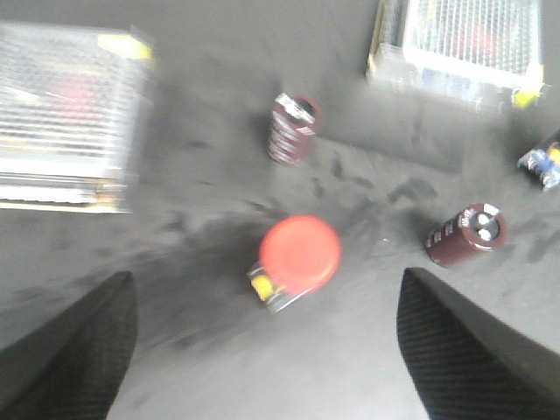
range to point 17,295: 27.5 centimetres.
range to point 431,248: 29.8 centimetres.
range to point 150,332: 27.2 centimetres.
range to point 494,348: 7.7 centimetres.
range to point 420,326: 10.5 centimetres.
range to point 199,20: 37.5 centimetres.
